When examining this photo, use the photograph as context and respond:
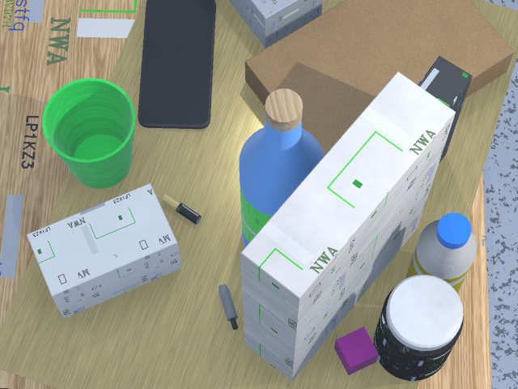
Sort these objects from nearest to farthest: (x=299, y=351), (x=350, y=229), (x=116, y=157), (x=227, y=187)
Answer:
(x=350, y=229), (x=299, y=351), (x=116, y=157), (x=227, y=187)

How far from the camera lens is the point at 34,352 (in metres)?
1.23

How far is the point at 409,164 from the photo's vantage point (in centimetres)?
100.0

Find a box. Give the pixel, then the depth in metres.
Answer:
(106, 250), 1.184 metres

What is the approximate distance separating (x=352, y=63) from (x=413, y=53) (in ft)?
0.21

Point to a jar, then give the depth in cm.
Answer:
(418,327), 111.0 cm

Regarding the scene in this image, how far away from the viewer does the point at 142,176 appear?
1.30 meters

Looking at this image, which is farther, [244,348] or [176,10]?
[176,10]

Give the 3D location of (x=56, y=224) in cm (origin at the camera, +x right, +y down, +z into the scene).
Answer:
(-19.4, 2.9, 119.4)

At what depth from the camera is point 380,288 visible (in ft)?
4.10

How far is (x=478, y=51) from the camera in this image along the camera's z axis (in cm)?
129.6

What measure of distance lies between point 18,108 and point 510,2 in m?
1.12

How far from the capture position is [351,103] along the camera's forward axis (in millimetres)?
1275

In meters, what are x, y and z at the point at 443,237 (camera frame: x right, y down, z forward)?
(0.164, 0.038, 1.104)

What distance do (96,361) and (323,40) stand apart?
15.89 inches

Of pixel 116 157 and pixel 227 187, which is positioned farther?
pixel 227 187

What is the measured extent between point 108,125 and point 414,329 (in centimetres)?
39.6

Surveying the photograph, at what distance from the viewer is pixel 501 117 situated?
2.09 metres

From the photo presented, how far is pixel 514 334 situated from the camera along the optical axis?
6.397ft
